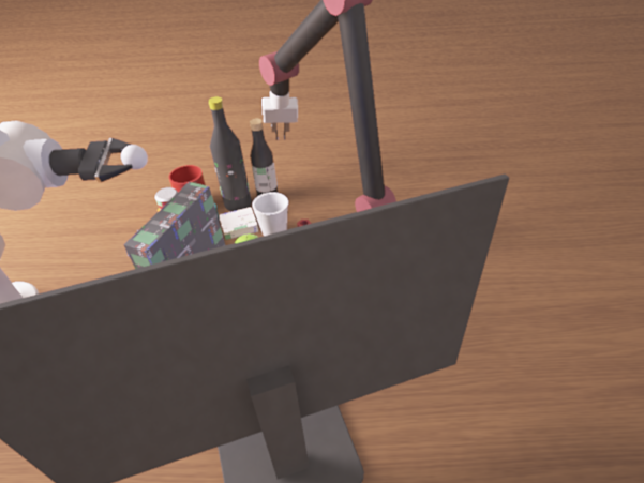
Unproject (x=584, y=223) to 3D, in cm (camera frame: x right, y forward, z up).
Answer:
(66.2, 116.0, 4.6)

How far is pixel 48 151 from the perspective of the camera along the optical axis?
2.672 ft

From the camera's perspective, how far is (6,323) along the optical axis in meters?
0.397

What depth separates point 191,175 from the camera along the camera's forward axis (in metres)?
1.264

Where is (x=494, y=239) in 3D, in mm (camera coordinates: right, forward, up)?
(425, 1133, 5)

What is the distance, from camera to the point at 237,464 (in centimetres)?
75.0

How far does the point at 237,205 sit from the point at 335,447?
2.303ft

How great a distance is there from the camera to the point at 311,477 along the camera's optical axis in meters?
0.729

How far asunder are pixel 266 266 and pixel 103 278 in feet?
0.478

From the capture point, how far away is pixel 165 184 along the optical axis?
4.500ft

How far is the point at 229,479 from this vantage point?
2.405ft

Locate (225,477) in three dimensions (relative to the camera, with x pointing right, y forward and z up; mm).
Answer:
(-157, 736, -384)

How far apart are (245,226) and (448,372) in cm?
60.3

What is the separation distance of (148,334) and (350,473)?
17.65 inches

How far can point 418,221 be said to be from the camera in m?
0.485

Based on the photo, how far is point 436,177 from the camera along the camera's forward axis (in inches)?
52.56
